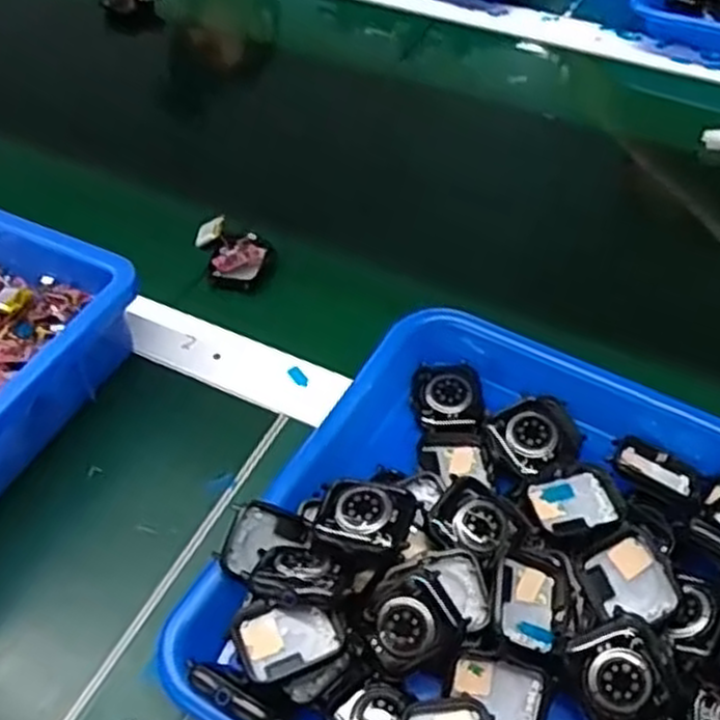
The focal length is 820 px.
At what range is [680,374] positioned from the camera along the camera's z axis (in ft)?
3.378

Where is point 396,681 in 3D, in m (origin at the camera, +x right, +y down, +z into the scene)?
(0.016, 0.135, 0.337)

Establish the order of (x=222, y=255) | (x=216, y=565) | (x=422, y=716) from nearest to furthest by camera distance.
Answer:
(x=422, y=716)
(x=216, y=565)
(x=222, y=255)

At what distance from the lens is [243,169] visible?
1.448m

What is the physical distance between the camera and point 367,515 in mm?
354

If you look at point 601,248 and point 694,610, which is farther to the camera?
point 601,248

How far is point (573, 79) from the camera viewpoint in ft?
3.006

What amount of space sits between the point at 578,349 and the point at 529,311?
78 mm

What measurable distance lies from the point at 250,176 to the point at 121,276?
39.45 inches

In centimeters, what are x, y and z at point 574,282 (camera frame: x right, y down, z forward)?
(26.2, -9.3, 102.2)

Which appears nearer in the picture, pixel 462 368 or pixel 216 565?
pixel 216 565

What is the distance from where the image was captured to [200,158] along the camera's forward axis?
1.389 m

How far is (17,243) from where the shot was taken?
533mm

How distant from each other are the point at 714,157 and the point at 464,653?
0.457m

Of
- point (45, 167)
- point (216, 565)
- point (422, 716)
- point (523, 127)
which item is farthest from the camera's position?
point (523, 127)

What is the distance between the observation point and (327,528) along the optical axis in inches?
14.04

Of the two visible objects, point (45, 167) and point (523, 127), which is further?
point (523, 127)

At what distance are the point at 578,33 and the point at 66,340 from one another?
515 millimetres

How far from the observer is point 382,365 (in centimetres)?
42.7

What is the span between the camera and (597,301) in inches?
40.59

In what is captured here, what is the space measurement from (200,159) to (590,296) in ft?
2.305

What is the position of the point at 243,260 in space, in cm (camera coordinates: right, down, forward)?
(-7.7, -6.4, 54.7)

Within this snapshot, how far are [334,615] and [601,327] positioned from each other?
30.77 inches
